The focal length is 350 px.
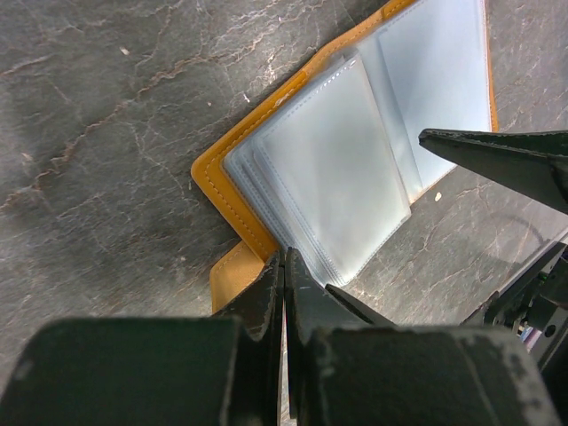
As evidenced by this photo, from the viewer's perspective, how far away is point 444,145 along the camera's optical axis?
14.9 centimetres

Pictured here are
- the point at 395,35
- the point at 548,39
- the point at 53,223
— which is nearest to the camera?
the point at 53,223

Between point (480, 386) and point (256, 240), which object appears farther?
point (256, 240)

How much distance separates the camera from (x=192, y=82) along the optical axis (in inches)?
4.42

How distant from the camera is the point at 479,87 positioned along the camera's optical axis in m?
0.190

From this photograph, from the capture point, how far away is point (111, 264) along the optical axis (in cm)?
11.4

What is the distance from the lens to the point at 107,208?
10.8cm

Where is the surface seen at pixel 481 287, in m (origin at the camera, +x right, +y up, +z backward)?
(0.184, -0.071, -0.331)

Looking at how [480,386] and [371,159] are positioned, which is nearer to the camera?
[480,386]

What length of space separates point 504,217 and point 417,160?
189 mm

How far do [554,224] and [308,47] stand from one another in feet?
1.421

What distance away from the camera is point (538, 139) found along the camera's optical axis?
0.397ft

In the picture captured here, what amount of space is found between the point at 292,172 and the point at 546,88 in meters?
0.276

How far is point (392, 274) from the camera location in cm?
22.4

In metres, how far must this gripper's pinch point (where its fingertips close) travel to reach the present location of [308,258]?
0.013

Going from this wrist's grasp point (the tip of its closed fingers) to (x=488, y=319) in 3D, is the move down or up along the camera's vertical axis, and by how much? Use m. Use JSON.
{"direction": "down", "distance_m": 0.090}

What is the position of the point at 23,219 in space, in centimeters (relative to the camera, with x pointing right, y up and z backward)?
(-7.4, -0.2, -9.5)

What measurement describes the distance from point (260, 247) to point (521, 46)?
0.780 feet

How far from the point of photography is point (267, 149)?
0.127 m

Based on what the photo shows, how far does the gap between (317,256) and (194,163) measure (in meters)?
0.070

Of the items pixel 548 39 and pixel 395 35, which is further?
pixel 548 39

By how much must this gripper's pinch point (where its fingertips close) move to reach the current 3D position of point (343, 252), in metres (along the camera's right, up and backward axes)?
(0.028, 0.001, -0.018)

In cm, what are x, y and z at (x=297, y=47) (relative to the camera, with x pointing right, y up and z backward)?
(0.3, 6.4, -13.2)

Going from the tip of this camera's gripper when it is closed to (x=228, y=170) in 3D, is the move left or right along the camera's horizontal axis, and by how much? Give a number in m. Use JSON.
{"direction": "left", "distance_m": 0.019}

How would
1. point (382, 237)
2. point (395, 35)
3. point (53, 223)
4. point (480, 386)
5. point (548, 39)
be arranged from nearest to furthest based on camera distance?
point (480, 386)
point (53, 223)
point (395, 35)
point (382, 237)
point (548, 39)

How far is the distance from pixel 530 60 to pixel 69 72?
0.297 m

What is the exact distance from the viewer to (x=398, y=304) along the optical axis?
239 mm
